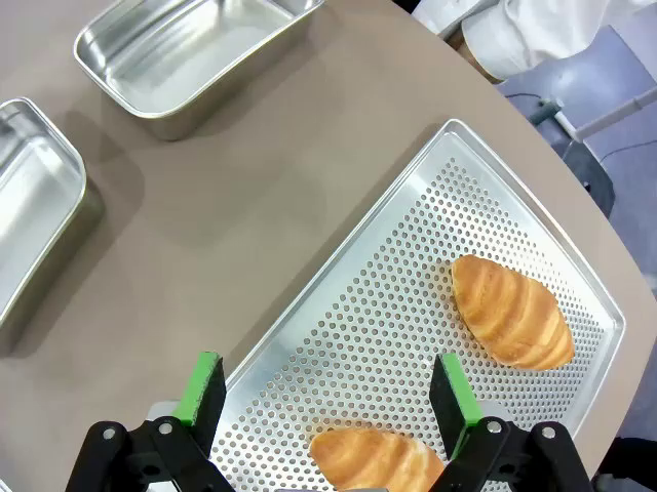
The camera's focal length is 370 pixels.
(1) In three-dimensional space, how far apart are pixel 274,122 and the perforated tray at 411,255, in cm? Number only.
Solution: 15
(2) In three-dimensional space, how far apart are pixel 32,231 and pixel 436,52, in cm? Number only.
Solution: 40
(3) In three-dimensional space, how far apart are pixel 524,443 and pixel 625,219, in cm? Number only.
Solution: 210
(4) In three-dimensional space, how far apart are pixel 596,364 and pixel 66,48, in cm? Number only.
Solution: 62
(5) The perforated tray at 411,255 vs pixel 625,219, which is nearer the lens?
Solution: perforated tray at 411,255
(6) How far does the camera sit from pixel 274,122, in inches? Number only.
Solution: 11
